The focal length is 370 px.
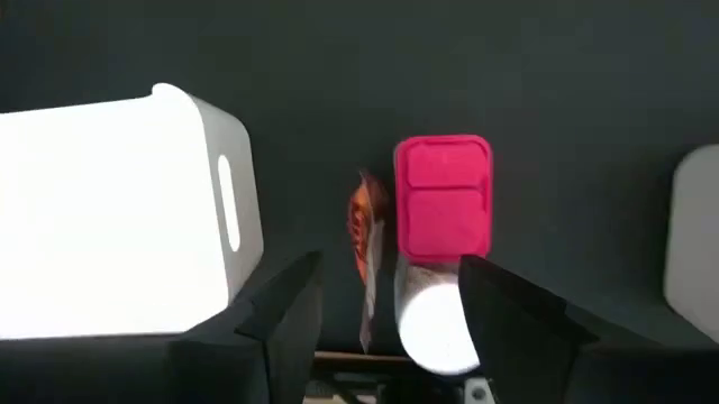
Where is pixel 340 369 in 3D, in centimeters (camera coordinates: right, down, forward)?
(-1.5, 12.9, 28.3)

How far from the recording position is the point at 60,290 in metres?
0.21

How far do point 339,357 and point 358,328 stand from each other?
2.8cm

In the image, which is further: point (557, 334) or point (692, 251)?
point (692, 251)

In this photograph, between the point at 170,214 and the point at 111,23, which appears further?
the point at 111,23

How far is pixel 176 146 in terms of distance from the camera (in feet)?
0.67

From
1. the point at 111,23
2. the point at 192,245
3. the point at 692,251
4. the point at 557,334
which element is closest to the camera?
the point at 557,334

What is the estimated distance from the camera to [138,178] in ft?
0.70

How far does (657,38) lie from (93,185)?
0.37 meters

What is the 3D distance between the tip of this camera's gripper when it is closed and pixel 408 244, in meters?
0.08

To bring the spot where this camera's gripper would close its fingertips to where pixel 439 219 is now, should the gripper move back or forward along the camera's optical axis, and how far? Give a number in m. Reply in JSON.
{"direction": "forward", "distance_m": 0.078}

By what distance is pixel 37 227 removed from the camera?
224mm

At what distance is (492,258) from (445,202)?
0.11 m

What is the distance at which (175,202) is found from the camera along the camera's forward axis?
21.2 cm

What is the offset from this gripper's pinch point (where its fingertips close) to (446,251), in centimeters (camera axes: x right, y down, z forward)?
(3.4, 0.6, 8.0)

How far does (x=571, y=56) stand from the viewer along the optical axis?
0.25 meters

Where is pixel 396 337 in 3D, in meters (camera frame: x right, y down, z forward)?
(0.028, 0.105, 0.287)

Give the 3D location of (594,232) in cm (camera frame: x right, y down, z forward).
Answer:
(17.0, 2.1, 26.3)

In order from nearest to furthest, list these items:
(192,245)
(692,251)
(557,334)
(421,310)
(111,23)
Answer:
(557,334) → (421,310) → (192,245) → (692,251) → (111,23)

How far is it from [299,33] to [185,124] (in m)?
0.11

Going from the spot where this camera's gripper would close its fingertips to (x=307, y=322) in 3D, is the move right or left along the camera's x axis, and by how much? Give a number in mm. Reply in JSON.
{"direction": "left", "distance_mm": 22}

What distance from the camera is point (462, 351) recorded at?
0.563ft

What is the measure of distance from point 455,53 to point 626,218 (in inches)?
6.67

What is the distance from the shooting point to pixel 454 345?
0.17 m

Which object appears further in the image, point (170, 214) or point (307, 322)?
point (170, 214)

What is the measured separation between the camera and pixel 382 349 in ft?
0.95

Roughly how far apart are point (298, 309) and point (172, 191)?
0.17 m
